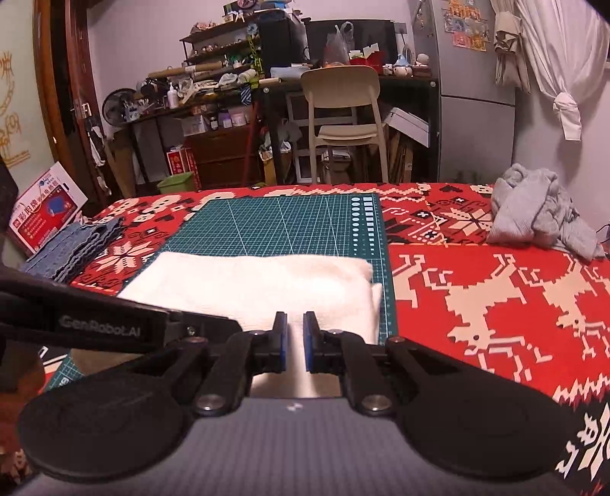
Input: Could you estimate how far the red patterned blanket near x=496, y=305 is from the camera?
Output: Depth: 20.2 centimeters.
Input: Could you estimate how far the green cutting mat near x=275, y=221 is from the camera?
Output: Depth: 39.8 centimeters.
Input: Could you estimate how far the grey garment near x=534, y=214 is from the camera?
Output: Depth: 24.3 centimeters.
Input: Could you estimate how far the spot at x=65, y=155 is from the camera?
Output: Depth: 126.8 centimeters.
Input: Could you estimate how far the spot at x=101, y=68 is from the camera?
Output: Depth: 179.2 centimeters.
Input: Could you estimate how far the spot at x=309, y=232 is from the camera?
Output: Depth: 35.8 centimeters.
